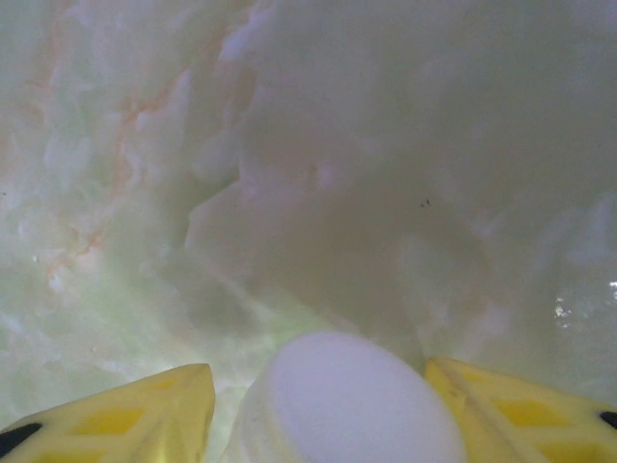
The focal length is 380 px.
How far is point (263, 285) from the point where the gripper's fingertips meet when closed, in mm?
28

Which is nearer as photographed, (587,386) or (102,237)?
(587,386)

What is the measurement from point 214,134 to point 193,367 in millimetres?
56

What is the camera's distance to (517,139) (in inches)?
2.93

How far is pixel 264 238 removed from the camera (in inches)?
3.80

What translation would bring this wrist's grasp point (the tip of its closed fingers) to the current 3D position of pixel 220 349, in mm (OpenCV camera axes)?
(-28, -2, 17)

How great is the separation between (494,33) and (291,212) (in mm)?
56

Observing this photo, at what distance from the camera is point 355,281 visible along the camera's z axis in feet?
0.302

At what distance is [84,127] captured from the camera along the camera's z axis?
10.5cm

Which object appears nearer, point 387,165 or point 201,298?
point 387,165

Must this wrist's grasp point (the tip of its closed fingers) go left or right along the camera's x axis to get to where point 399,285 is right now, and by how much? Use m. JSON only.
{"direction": "right", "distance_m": 0.019}

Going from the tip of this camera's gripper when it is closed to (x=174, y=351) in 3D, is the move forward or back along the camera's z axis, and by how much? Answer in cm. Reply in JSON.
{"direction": "forward", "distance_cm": 2.3}

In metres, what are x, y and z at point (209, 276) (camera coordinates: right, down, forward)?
(-0.028, 0.012, 0.105)

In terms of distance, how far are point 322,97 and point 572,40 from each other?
4.8 cm

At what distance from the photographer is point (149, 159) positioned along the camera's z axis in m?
0.101

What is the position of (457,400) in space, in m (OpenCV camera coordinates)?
(0.029, 0.033, 0.073)

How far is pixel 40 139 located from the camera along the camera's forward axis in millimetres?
110

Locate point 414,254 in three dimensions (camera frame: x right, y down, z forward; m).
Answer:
(0.024, 0.005, 0.086)

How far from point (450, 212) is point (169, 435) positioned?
0.238 ft

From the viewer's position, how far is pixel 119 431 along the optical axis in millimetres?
73

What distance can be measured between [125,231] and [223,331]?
1.61 inches

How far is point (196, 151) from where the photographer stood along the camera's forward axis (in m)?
0.096

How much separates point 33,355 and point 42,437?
96 mm

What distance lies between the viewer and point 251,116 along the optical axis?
89mm

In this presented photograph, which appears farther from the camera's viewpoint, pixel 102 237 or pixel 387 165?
pixel 102 237
